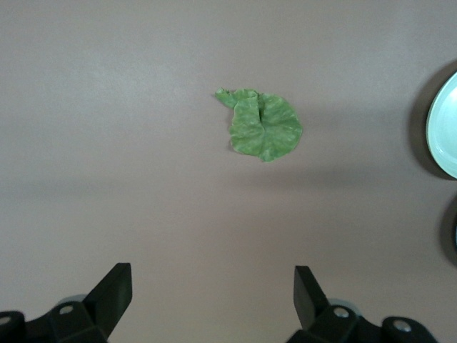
<question>How wide do my fingers need to spread to hold the leaf near column 265, row 130? A rough figure will do.</question>
<answer>Best guess: 105 millimetres.</answer>
<question>Say how far the mint green plate near column 441, row 121 is from the leaf near column 265, row 130. A rough figure will do.</question>
<answer>~275 millimetres</answer>
<question>So how far away from us is the mint green plate near column 441, row 121 in this picture? A rough figure will do.</question>
<answer>Roughly 428 millimetres from the viewpoint.</answer>
